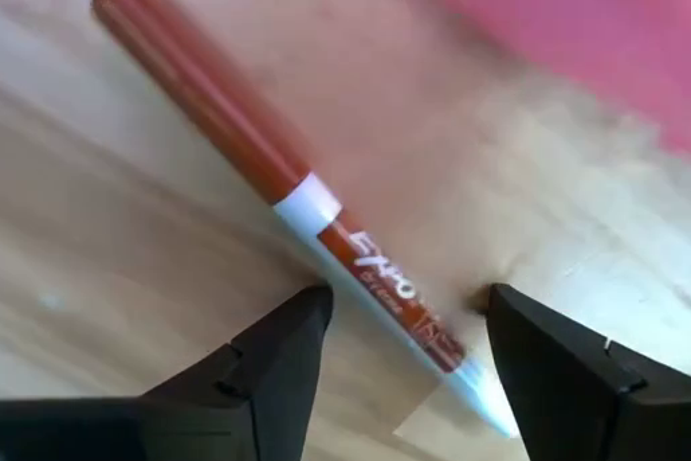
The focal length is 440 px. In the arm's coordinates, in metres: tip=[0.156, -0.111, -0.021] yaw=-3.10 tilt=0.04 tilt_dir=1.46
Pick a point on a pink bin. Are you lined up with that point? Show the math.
Pink bin: at (656, 67)
Spot straight below the gripper: (409, 302)
Error right in the image: about 0.044 m
Error up in the image: about 0.056 m
Image right, in the arm's axes = (cos(yaw), sin(yaw)) = (cos(-3.10), sin(-3.10)) = (-0.999, -0.042)
Image up, in the arm's axes = (-sin(yaw), cos(yaw)) = (0.042, -0.999)
Move = error right * image right + error up * image up = 0.044 * (-0.999, -0.042) + 0.056 * (0.042, -0.999) = (-0.042, -0.058) m
Target = tip + move = (0.156, -0.111) + (-0.042, -0.058) = (0.114, -0.169) m
Length of the move = sqrt((-0.042)^2 + (-0.058)^2) = 0.072 m
Lined up (within 0.02 m)? 0.072 >= 0.02, so no
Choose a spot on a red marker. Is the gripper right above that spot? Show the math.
Red marker: at (266, 161)
Spot straight below the gripper: (409, 302)
Error right in the image: about -0.029 m
Error up in the image: about 0.039 m
Image right, in the arm's axes = (cos(yaw), sin(yaw)) = (cos(-3.10), sin(-3.10)) = (-0.999, -0.042)
Image up, in the arm's axes = (-sin(yaw), cos(yaw)) = (0.042, -0.999)
Move = error right * image right + error up * image up = -0.029 * (-0.999, -0.042) + 0.039 * (0.042, -0.999) = (0.031, -0.038) m
Target = tip + move = (0.156, -0.111) + (0.031, -0.038) = (0.187, -0.149) m
Length of the move = sqrt(0.031^2 + (-0.038)^2) = 0.049 m
Lined up (within 0.02 m)? 0.049 >= 0.02, so no
